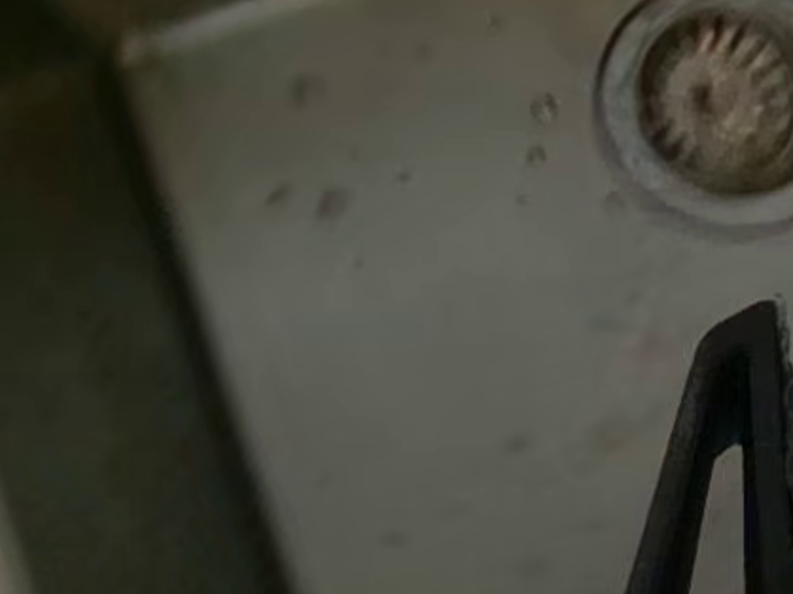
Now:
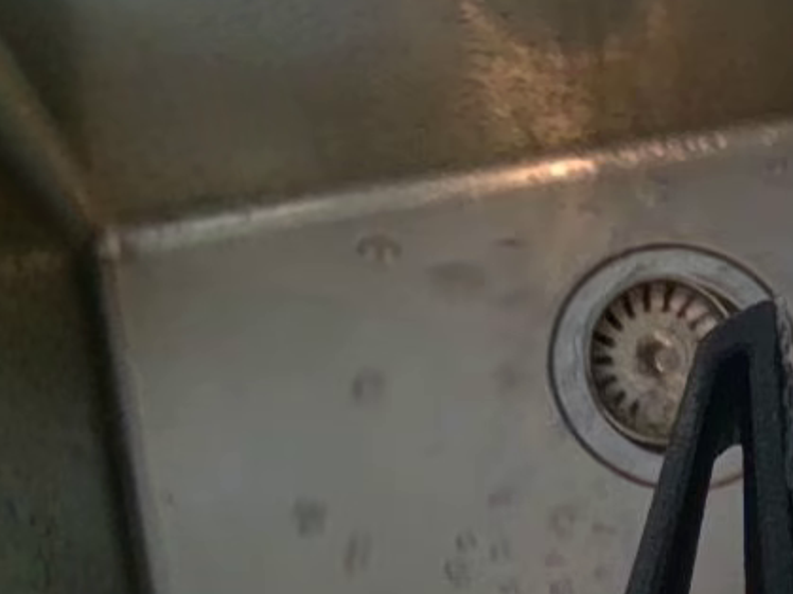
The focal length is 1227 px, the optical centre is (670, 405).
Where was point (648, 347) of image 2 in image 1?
[702, 88]
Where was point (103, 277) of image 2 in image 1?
[130, 88]
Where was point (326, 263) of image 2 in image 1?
[354, 45]
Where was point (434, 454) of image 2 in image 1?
[491, 230]
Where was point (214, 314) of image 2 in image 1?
[248, 113]
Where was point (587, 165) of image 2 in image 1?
out of view
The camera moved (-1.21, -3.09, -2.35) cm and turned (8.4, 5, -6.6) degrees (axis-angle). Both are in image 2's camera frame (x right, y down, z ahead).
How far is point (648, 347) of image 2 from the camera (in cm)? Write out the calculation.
Match in image 1: (702, 88)
Lens distortion: small
With the camera's turn undone = (702, 88) rotated by (-8.4, -5, 6.6) degrees = (621, 273)
Disparity in y = 273 - 347 = -74 px
Pixels from centre = 273 - 405 = -132 px
Depth = (focal length * move down - pixels from centre * move ahead) / disparity = (1227 * (-3.09) - (-132) * (-2.35)) / (-74) = (-3791.43 - 310.2) / (-74) = -4101.63 / (-74) = 55.4 cm
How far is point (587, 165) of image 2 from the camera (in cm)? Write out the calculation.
Match in image 1: out of view, so can't triangulate
Depth by eye: about 57.5 cm
